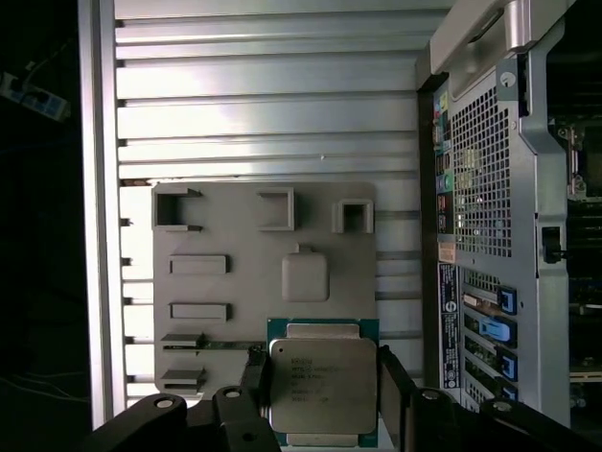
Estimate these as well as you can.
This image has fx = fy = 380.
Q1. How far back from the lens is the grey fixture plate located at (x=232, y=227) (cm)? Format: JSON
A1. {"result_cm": 37.0}

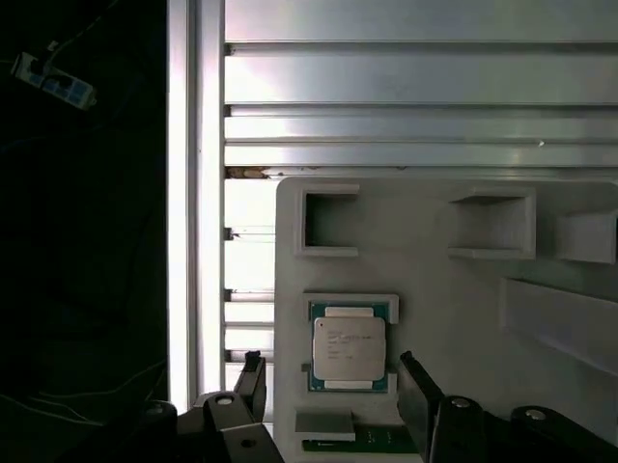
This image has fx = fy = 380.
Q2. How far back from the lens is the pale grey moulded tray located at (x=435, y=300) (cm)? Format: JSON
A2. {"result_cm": 23.9}

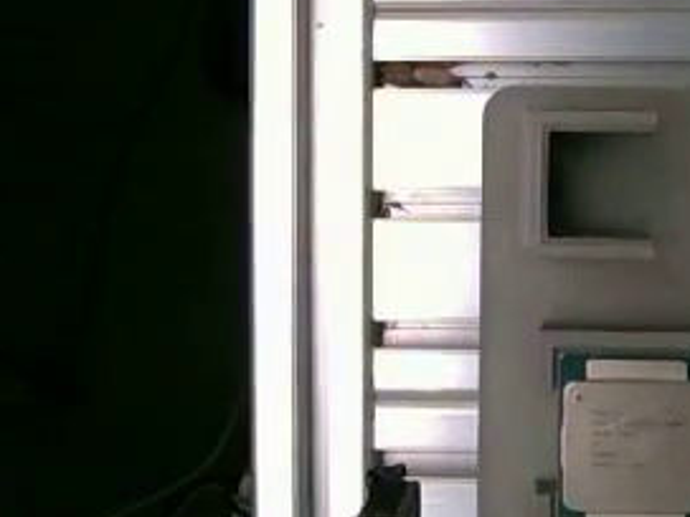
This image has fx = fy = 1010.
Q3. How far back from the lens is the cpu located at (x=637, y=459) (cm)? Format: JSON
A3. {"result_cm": 28.1}

